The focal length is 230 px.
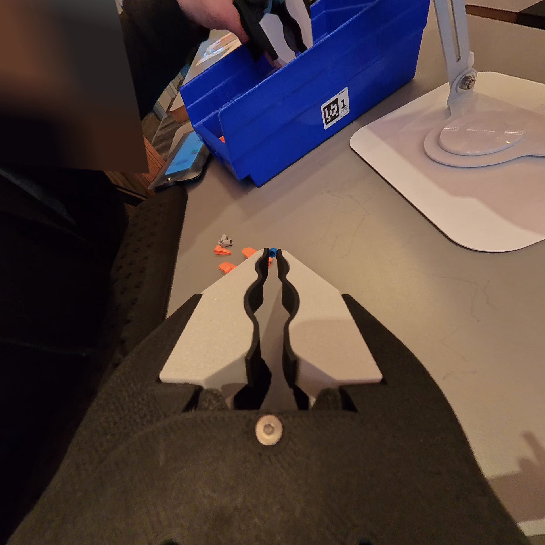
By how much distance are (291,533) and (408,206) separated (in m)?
0.235

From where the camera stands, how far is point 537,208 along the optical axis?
0.538 feet

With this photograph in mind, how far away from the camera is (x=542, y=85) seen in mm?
220

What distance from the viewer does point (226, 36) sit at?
933 millimetres

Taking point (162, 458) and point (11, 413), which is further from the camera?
point (11, 413)

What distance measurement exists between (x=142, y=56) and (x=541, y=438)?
1.845 feet

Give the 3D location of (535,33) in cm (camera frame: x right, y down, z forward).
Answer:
(31.1, -28.2, 27.0)

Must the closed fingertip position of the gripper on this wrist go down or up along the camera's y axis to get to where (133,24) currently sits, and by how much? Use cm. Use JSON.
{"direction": "up", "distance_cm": 33.0}

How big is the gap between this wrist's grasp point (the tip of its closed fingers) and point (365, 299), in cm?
8.5

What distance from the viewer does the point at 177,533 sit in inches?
1.46

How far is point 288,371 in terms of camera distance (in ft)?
0.250

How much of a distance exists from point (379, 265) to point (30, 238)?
31.2cm

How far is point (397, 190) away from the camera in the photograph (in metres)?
0.224

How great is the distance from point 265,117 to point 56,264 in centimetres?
26.6

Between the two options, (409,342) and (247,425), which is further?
(409,342)

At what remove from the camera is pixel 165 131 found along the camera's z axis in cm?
327.5

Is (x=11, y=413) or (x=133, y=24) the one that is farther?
(x=133, y=24)

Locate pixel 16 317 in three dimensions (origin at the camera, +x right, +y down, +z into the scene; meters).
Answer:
(-0.203, 0.036, 0.181)

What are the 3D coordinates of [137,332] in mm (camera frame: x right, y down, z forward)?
(-133, 59, 226)

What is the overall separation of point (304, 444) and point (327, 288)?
0.200 feet

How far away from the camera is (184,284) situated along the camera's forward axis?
0.875ft

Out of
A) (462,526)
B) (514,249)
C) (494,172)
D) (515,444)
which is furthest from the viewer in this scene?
(494,172)

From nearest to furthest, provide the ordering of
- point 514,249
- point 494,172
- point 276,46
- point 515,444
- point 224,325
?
1. point 224,325
2. point 515,444
3. point 514,249
4. point 494,172
5. point 276,46

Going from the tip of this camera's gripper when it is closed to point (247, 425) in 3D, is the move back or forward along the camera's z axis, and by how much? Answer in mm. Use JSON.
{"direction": "back", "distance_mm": 102}

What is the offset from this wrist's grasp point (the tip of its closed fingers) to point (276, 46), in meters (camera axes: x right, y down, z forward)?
(0.004, -0.280, 0.146)

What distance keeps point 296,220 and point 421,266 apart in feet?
0.424

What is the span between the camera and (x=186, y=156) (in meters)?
0.426
